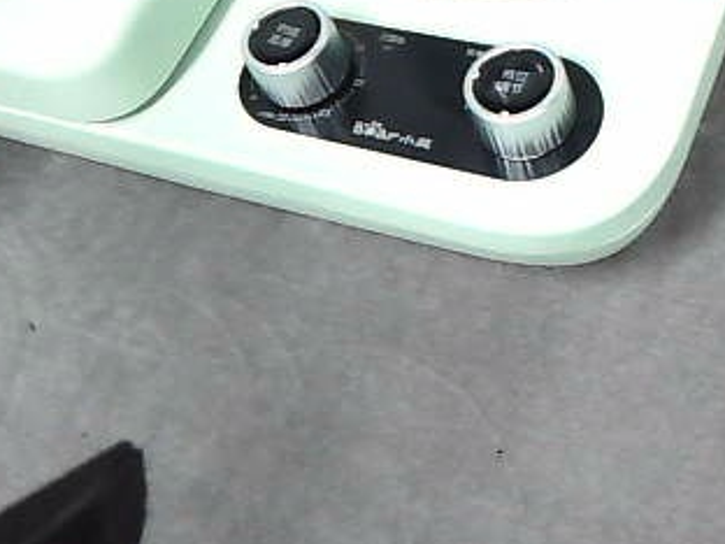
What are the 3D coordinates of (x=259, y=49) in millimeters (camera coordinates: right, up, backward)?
(-35, 76, -358)

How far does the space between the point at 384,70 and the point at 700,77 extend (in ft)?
0.35

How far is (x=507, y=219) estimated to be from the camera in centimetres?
32.2

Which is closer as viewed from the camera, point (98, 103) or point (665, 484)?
point (665, 484)

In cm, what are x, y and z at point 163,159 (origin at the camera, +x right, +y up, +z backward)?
(-7.2, 4.1, -38.9)

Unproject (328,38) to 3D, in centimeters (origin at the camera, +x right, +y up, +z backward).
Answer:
(-1.1, 7.9, -35.4)

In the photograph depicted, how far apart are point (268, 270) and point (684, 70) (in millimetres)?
173

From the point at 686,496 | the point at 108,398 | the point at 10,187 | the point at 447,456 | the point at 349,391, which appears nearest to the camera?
the point at 686,496

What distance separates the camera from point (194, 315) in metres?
0.41

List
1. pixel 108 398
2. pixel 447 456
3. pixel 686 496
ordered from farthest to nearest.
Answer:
pixel 108 398
pixel 447 456
pixel 686 496

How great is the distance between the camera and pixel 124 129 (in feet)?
1.28

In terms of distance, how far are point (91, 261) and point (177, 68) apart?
0.09 m

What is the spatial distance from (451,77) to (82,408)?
7.20 inches

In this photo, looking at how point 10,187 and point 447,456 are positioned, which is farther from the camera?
point 10,187

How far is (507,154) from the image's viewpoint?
32.7 cm

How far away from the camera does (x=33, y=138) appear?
0.43 metres

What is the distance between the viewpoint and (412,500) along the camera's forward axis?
0.35m

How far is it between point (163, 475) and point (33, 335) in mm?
88

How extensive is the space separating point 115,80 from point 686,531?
0.24 metres

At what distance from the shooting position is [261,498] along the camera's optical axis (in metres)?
0.36

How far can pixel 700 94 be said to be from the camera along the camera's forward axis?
32.8 cm

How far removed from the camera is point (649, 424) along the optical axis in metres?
0.33
